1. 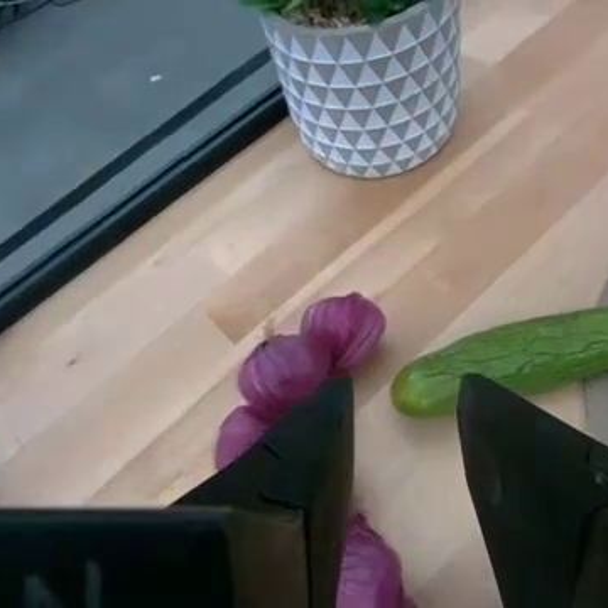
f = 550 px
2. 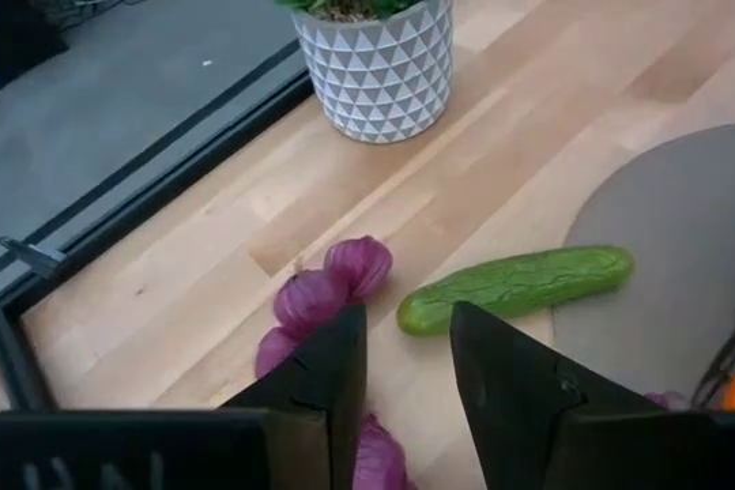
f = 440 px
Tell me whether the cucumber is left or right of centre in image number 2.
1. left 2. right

2

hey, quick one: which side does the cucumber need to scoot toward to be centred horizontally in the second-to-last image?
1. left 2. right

1

